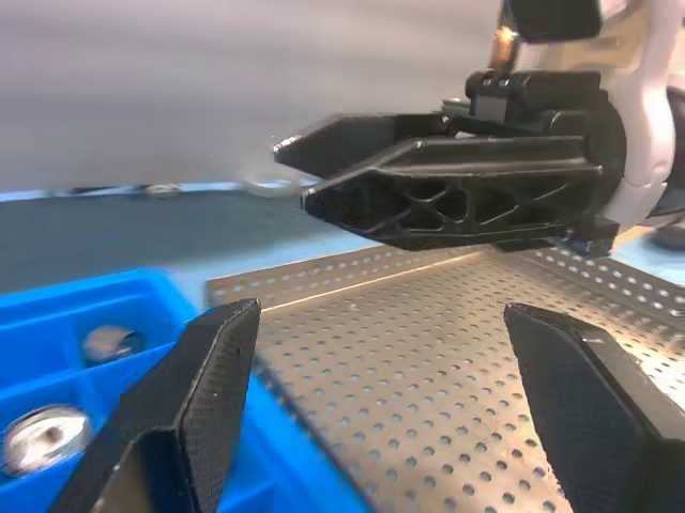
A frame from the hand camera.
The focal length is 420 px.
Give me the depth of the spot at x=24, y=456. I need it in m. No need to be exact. Along the camera's viewing axis, the spot at x=24, y=456 is 0.19 m out.
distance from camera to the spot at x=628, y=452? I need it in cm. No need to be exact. The spot at x=628, y=452 has a depth from the camera of 6 cm.
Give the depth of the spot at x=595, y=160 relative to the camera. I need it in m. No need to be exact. The spot at x=595, y=160 has a depth from the camera of 0.13 m.
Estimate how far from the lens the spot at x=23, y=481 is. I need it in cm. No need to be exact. The distance between the lens and the spot at x=23, y=481 is 17 cm.
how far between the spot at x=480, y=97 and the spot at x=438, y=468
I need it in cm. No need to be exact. The 3D distance between the spot at x=480, y=97 and the spot at x=438, y=468 comes to 20 cm.
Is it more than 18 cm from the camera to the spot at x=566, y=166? no
